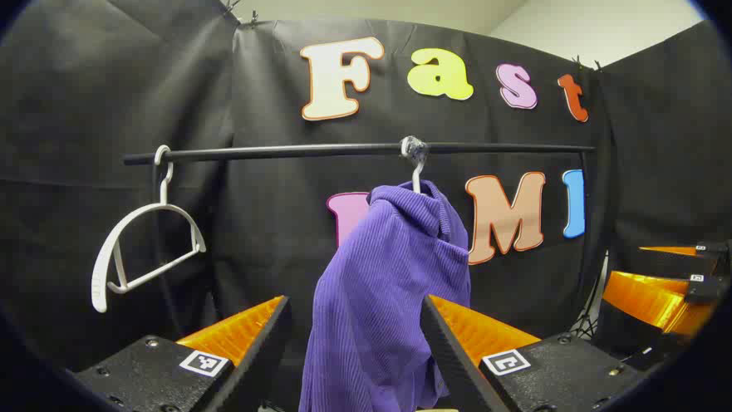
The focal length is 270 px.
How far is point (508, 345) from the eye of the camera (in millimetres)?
86

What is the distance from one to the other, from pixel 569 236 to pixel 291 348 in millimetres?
964

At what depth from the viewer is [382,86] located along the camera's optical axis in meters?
0.707

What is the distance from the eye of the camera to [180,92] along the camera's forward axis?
44.0cm

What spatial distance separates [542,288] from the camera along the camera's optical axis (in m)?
0.716

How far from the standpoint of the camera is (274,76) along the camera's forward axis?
68.9 cm

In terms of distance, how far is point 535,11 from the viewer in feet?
3.818

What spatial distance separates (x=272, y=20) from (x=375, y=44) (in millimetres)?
437

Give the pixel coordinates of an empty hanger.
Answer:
[138, 247]

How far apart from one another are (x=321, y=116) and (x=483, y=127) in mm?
490

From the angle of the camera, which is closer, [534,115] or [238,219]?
[238,219]

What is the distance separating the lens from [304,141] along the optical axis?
681 mm

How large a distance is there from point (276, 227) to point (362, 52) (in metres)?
0.636

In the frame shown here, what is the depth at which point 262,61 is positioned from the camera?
27.14 inches

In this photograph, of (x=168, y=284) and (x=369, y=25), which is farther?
(x=369, y=25)

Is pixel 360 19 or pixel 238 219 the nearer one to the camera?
pixel 238 219

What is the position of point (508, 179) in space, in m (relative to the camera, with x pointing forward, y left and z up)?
(0.702, -0.420, 0.079)

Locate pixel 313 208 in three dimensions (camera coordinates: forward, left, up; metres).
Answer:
(0.667, 0.133, -0.008)
